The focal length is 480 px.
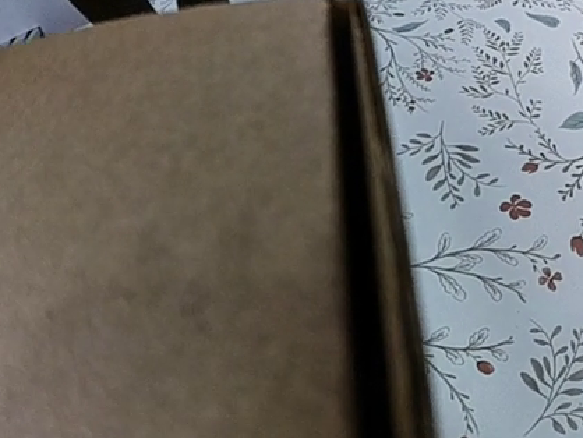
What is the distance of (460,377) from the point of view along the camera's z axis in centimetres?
18.6

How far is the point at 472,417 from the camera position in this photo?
0.175 m

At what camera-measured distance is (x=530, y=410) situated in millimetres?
169

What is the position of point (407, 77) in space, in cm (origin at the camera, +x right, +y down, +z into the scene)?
(8.0, -9.8, 31.3)

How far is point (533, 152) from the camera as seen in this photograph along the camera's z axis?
25.0cm

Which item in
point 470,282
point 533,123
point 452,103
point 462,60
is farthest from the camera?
point 462,60

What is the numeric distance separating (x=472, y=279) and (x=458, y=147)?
8.9 centimetres

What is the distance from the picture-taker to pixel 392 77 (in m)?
0.316

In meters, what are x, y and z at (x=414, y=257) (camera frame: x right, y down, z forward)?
(0.060, 0.019, 0.227)

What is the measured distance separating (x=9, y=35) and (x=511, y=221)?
0.658m

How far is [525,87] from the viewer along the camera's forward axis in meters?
0.285

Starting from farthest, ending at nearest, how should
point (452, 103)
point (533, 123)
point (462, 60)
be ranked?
point (462, 60) → point (452, 103) → point (533, 123)

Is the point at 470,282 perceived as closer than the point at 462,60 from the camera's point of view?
Yes

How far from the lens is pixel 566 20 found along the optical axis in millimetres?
326

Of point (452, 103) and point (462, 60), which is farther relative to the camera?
point (462, 60)

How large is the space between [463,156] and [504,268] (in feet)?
0.252

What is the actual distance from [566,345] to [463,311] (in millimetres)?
51

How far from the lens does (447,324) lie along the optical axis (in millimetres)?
203

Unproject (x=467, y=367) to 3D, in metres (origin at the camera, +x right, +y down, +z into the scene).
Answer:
(0.074, 0.065, 0.188)

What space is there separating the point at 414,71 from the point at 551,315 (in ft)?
0.647

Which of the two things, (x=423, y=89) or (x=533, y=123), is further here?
(x=423, y=89)

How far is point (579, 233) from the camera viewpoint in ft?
0.694

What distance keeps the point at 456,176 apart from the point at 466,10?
0.194m
